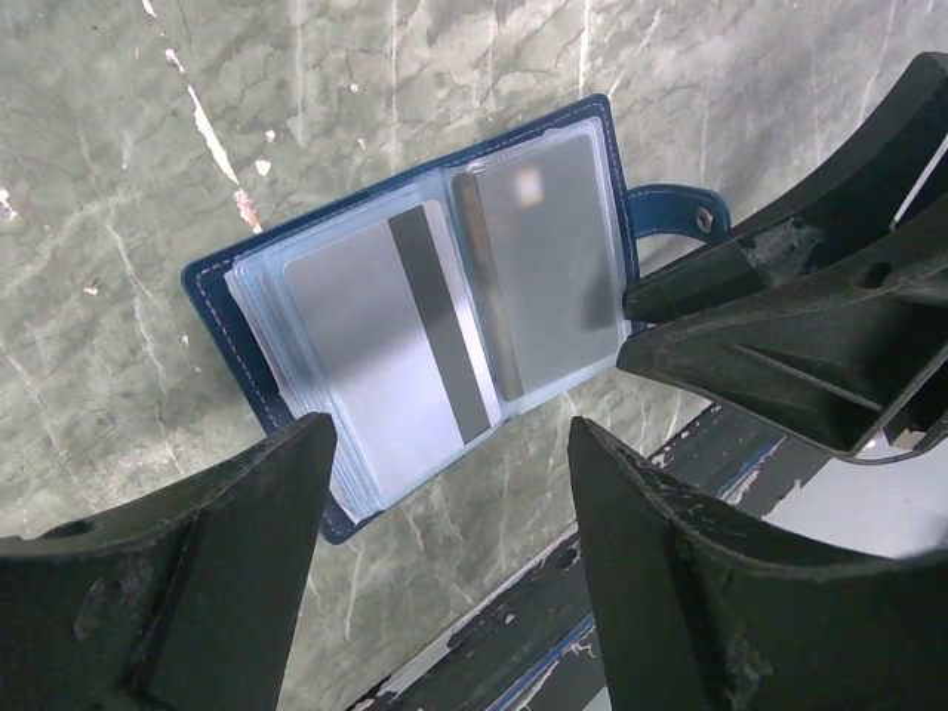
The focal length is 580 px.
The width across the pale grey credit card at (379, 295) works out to 2 inches.
